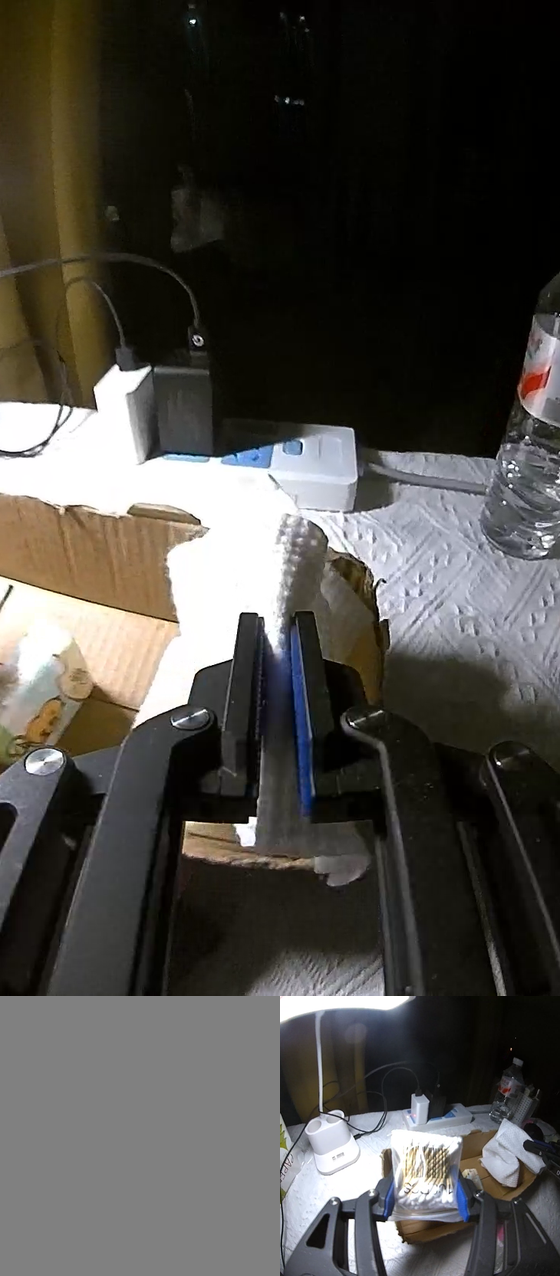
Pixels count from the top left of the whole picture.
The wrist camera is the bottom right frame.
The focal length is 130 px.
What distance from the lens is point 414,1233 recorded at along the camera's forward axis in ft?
0.50

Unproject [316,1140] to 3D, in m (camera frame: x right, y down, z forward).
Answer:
(-0.198, 0.008, 0.194)

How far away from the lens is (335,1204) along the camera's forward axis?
6.3cm

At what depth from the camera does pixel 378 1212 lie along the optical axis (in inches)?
2.60

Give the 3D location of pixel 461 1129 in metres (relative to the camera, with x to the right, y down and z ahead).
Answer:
(0.114, -0.018, 0.350)

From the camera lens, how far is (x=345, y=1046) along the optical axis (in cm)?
21.8

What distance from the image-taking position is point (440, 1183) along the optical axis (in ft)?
0.30

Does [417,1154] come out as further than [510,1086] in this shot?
No

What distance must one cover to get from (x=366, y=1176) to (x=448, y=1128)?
0.23 meters

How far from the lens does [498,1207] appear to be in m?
0.07

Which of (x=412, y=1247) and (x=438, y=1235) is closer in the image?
(x=438, y=1235)

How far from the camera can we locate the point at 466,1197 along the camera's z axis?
7.5cm

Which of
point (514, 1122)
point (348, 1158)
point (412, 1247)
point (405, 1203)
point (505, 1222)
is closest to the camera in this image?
point (505, 1222)

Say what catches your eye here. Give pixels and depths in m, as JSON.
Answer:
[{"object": "open cardboard box", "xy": [477, 1139], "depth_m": 0.235}]

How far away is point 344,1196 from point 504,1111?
46.7cm

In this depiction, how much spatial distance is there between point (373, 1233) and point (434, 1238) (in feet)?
0.29

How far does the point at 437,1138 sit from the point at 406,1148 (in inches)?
0.97

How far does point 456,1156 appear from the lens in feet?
0.32
